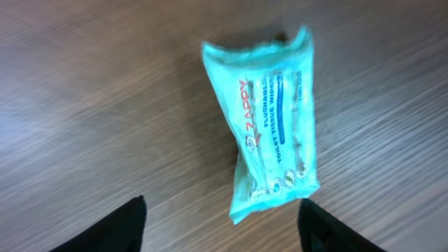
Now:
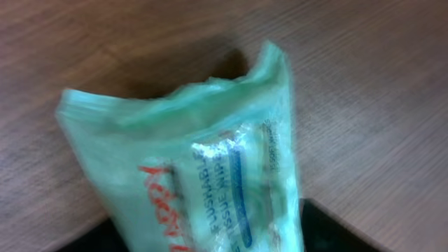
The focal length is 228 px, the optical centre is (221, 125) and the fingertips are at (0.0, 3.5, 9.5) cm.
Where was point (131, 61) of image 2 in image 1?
[226, 36]
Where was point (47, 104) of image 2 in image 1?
[189, 48]
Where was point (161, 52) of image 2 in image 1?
[241, 31]
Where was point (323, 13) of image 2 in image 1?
[339, 10]
